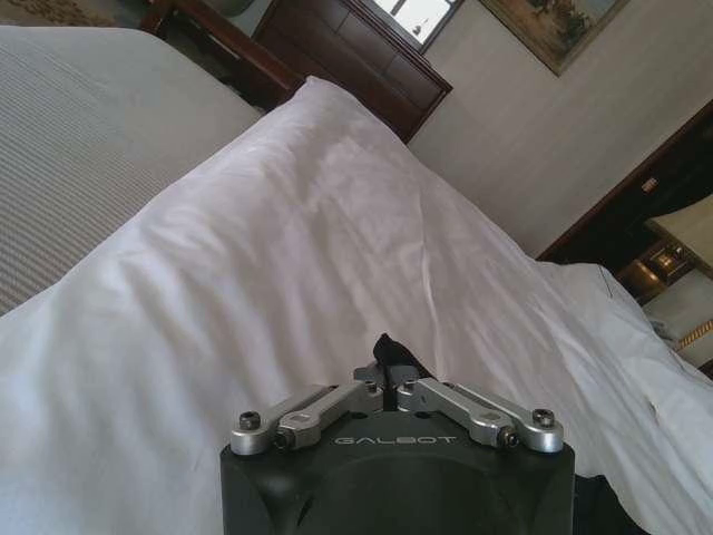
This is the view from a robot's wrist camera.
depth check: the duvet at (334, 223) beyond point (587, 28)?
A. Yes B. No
B
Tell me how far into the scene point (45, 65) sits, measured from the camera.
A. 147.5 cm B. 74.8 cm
B
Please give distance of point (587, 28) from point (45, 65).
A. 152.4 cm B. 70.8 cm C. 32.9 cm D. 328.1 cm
D
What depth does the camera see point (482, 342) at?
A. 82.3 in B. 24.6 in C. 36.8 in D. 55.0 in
B
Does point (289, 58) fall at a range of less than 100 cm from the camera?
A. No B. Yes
A
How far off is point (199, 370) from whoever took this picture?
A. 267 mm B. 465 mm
A
